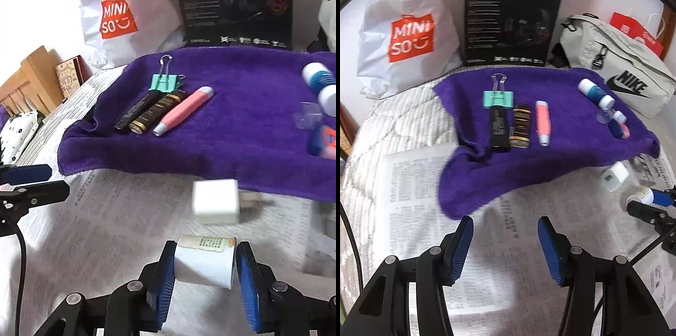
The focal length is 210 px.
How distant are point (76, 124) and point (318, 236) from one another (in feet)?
0.867

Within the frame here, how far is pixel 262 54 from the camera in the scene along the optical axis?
0.779ft

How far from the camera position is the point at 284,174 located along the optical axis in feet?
0.411

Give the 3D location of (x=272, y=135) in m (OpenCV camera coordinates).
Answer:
(0.096, -0.033, 0.174)

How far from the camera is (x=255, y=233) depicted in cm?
13.1

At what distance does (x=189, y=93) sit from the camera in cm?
25.3

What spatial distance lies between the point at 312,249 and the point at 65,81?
0.926 m

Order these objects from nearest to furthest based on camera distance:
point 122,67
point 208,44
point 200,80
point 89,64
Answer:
point 200,80
point 208,44
point 122,67
point 89,64

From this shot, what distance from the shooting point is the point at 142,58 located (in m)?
0.315

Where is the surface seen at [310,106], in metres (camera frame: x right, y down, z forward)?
(0.128, -0.064, 0.154)

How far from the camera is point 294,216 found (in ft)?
0.420

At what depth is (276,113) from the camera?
0.191 metres

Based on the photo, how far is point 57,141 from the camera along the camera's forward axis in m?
0.297

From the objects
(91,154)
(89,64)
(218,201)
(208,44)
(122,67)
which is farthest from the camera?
(89,64)

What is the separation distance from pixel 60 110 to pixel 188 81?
0.929 ft

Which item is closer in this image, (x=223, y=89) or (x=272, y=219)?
(x=272, y=219)

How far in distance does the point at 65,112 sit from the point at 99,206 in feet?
0.889

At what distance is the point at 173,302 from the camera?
11.6 cm

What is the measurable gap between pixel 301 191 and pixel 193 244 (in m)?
0.092

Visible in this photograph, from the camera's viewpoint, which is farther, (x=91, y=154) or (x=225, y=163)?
(x=91, y=154)

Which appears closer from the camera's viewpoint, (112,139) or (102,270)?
(102,270)

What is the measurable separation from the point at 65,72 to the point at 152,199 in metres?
0.795

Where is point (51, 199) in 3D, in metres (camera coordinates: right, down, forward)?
(-0.103, 0.023, 0.158)
